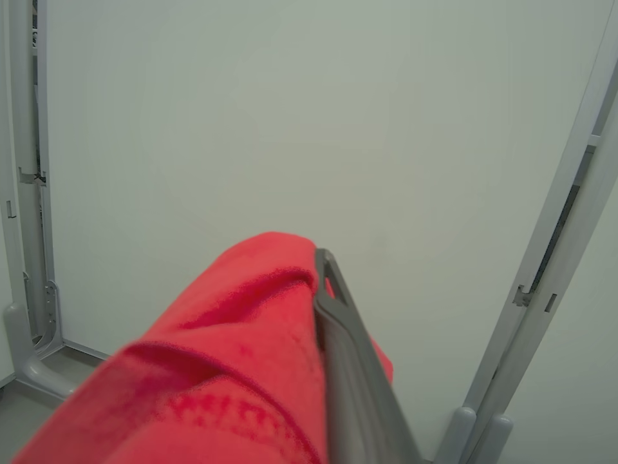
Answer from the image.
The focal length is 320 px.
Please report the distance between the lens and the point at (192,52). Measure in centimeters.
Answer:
Roughly 56.0 cm.
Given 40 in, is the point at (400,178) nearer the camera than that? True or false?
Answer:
True.
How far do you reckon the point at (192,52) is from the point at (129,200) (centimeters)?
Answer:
Estimated: 31.8 cm.
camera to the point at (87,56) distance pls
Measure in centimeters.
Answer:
It's roughly 60.6 cm from the lens.
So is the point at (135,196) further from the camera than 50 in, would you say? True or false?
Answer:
False.
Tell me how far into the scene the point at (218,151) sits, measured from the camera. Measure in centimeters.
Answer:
Close to 59.4 cm.
